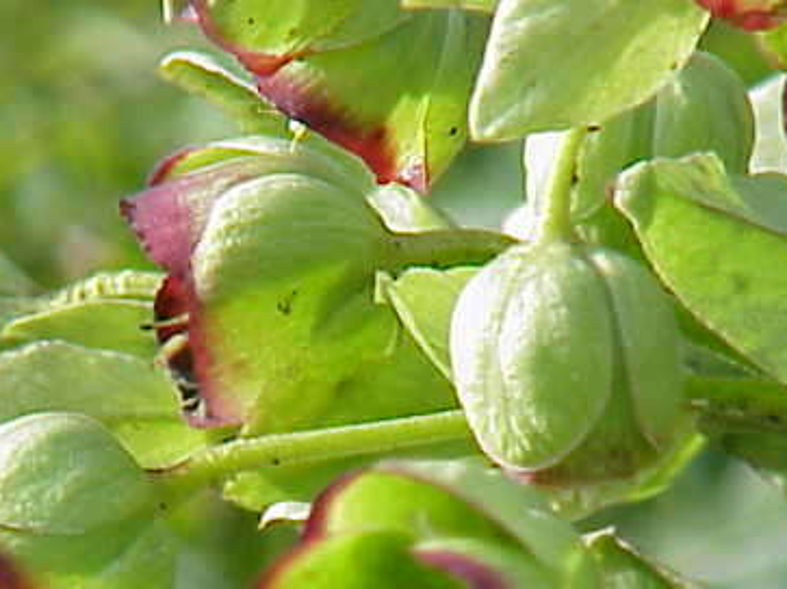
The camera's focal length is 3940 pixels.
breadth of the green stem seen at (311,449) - 0.2 centimeters
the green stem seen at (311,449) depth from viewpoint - 25.4 centimeters
